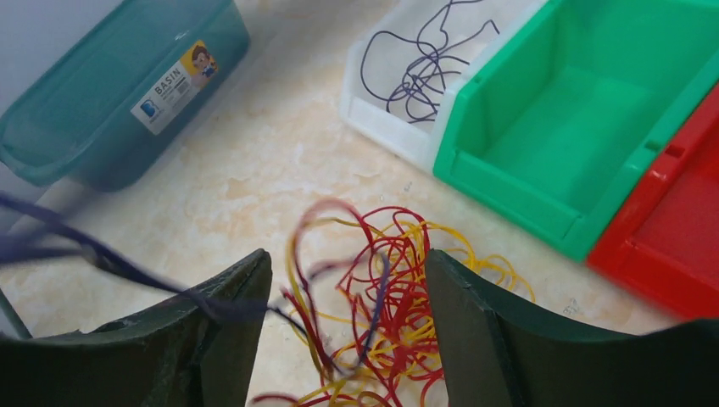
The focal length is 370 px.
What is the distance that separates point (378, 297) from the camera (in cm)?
27.1

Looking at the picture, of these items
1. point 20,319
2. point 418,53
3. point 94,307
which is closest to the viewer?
point 418,53

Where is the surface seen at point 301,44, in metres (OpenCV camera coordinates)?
(-0.080, -0.220, 0.498)

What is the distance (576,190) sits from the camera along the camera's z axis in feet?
0.893

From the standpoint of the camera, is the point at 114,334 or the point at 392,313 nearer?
the point at 114,334

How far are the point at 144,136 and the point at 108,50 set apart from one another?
238 mm

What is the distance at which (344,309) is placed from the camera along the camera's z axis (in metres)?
0.288

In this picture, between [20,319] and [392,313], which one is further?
[20,319]

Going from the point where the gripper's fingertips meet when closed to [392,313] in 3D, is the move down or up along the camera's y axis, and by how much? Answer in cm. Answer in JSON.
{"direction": "down", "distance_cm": 5.8}

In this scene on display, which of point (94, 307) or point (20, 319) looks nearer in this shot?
point (94, 307)

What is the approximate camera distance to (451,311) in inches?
4.46

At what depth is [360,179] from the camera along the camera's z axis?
0.348 meters

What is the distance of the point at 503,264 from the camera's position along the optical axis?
0.266 meters

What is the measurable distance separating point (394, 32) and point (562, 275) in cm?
24.6

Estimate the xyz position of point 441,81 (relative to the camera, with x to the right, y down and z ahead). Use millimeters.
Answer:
(82, -125, 368)

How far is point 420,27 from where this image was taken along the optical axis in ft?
1.133

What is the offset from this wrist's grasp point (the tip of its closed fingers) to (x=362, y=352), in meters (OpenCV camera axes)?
(0.006, 0.086, 0.117)

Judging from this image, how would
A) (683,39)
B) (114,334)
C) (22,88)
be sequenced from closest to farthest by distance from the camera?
(114,334), (683,39), (22,88)

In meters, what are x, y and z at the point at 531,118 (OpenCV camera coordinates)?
(0.148, -0.076, 0.314)

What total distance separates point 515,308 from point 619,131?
0.889ft

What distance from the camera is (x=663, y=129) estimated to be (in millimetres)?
195

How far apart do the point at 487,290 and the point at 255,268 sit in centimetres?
7.5

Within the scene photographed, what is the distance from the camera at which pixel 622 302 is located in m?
0.230

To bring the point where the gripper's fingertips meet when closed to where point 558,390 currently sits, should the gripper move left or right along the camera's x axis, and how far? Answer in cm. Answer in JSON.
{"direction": "right", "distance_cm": 3.5}

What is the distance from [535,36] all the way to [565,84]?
0.076 metres

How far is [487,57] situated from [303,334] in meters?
0.251

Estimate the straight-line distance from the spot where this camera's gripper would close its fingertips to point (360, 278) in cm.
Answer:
15.3
